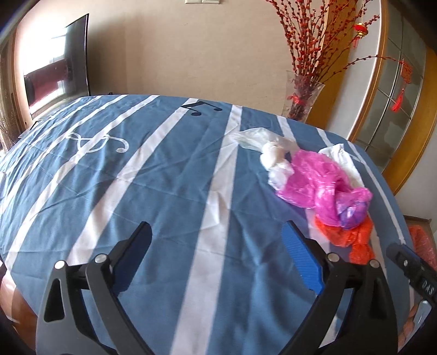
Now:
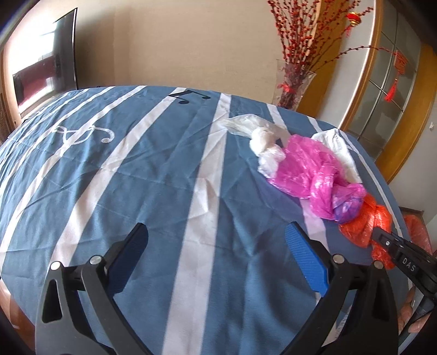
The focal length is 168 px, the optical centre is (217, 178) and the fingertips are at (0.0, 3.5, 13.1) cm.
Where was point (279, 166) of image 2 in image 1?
[288, 180]
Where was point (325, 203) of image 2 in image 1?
[329, 210]
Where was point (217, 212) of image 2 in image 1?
[227, 224]
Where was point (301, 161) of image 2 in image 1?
[306, 174]
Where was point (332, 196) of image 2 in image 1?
[335, 203]
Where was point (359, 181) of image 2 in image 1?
[364, 188]
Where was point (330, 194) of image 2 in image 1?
[333, 201]
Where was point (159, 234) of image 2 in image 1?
[172, 243]
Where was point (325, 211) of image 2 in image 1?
[330, 218]
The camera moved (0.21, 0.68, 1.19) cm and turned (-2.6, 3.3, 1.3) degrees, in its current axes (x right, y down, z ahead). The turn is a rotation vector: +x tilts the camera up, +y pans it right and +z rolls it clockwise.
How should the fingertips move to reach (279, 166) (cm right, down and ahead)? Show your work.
Same point in image 1: (288, 180)
Lens distortion: small
With the camera's turn undone = (288, 180) rotated by (2.6, -3.3, -1.3) degrees = (277, 171)
Shift in y = 171 - 166 = 5 px, too small to triangulate
Depth by eye: about 19.7 cm
Right of the camera: about 7.7 cm
Down from the camera: about -1.5 cm
Offset = (right, down, depth) - fingertips = (7.7, -1.5, 19.7) - (0.0, 3.5, 13.1) = (7.7, -5.0, 6.6) cm
Between the fingers? no
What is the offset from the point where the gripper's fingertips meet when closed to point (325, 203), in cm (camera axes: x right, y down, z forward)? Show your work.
Same point in image 1: (329, 210)
Lens distortion: too large to triangulate
Depth by eye: about 15.9 cm
Right of the camera: about 12.2 cm
Down from the camera: about 2.8 cm
Offset = (right, down, depth) - fingertips = (12.2, 2.8, 15.9) - (0.0, 3.5, 13.1) = (12.2, -0.7, 2.8) cm
Between the fingers? no
